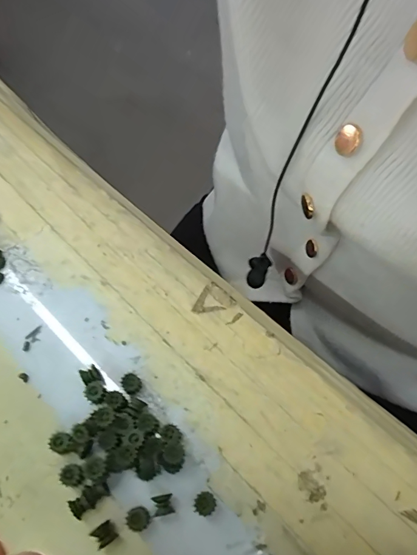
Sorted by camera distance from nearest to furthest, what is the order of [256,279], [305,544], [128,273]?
[305,544]
[128,273]
[256,279]

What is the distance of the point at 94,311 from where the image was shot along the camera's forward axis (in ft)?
0.609

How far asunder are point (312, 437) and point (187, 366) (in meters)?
0.055

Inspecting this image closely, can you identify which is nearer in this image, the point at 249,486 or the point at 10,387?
the point at 249,486

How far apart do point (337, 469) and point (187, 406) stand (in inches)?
2.34

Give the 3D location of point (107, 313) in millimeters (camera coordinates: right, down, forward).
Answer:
(-44, 16, 185)

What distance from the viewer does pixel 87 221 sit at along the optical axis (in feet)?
0.684

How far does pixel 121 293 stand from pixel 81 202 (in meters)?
0.057

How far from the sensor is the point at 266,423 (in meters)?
0.160

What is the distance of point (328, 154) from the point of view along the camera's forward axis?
16.0cm

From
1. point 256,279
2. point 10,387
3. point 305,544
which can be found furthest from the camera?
point 256,279

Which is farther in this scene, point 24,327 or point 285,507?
point 24,327

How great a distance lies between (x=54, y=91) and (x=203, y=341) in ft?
6.195

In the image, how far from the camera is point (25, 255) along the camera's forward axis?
0.663 ft

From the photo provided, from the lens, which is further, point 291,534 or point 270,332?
point 270,332

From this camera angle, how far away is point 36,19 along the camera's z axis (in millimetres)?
1818

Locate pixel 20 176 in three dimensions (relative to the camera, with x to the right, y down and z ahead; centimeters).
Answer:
(-9.6, -5.2, 22.3)

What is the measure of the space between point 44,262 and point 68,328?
0.037m

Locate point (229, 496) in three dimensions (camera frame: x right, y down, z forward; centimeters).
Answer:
(0.8, 7.8, 14.9)

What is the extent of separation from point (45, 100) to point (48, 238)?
1818mm

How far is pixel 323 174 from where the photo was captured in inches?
6.52

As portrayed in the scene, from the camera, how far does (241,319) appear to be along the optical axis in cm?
18.1

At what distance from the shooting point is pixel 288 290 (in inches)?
10.98
